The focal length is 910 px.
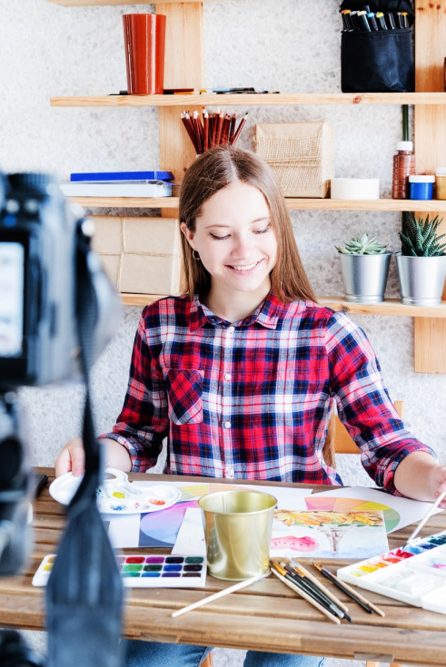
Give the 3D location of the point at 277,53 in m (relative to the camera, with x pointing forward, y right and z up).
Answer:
(2.28, 0.14, 0.69)

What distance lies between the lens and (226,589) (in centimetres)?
112

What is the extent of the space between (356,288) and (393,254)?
16cm

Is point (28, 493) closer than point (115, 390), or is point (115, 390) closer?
point (28, 493)

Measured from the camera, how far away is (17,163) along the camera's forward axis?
8.18 feet

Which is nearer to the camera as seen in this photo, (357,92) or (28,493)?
(28,493)

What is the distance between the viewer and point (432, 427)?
2272mm

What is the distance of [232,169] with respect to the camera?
1740 millimetres

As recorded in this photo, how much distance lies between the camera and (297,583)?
3.71ft

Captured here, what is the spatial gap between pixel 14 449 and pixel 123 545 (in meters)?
0.80

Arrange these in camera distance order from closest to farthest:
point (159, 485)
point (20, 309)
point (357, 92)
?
point (20, 309) < point (159, 485) < point (357, 92)

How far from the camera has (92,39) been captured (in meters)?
2.37

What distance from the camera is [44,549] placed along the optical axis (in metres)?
1.26

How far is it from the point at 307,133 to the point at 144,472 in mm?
903

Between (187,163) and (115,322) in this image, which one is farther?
(187,163)

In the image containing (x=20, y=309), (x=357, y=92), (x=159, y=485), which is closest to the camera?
(x=20, y=309)

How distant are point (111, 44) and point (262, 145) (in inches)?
19.9

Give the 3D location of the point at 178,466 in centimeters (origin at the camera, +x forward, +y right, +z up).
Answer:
(181, -9, -27)

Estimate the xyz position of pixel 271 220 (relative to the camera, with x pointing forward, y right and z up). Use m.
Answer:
(1.74, 0.09, 0.21)

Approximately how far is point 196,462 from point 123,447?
0.15 m

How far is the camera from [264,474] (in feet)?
5.76

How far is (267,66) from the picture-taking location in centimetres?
229

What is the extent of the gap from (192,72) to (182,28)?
0.36 ft
